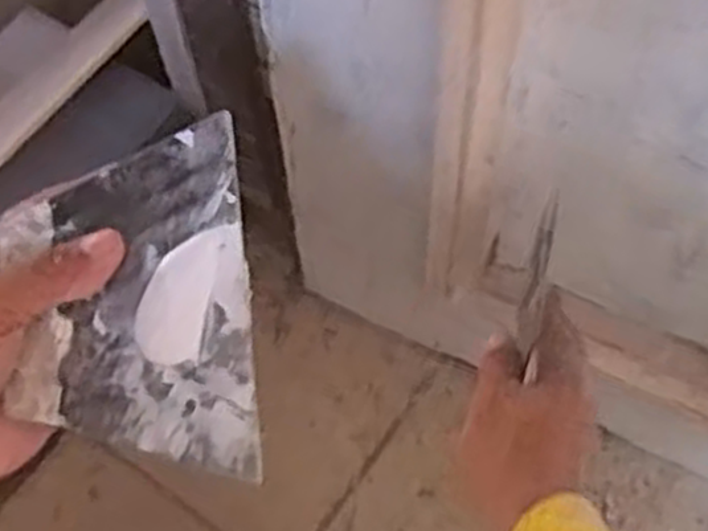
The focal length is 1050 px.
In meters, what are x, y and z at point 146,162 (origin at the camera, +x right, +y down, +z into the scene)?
(-0.083, -0.041, 0.419)

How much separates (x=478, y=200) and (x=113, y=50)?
372mm

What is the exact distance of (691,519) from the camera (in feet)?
2.402

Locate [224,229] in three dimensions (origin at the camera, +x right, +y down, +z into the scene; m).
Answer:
(-0.051, -0.014, 0.413)

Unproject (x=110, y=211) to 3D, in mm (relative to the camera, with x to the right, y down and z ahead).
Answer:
(-97, -22, 419)

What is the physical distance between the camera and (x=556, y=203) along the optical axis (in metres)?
0.582

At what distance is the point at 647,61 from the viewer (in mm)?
449

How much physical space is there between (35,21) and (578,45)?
0.875 meters

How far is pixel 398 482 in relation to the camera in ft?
2.488

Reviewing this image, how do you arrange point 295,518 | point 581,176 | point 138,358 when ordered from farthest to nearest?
point 295,518 → point 581,176 → point 138,358

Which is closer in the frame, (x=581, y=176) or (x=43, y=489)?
(x=581, y=176)

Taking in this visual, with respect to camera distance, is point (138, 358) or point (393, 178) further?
point (393, 178)

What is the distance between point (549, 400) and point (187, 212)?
0.201 metres

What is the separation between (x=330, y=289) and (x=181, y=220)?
360mm

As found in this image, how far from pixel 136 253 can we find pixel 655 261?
0.301 meters

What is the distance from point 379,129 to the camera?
0.563 meters

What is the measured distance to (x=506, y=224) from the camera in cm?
62.5

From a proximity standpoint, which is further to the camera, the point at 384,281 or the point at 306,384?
the point at 306,384

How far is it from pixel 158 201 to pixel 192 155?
0.90 inches

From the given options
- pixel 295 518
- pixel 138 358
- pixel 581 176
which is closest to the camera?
pixel 138 358

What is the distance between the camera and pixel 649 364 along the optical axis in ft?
2.086

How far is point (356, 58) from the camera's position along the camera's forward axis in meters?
0.520

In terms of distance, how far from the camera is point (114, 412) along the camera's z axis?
1.332 feet
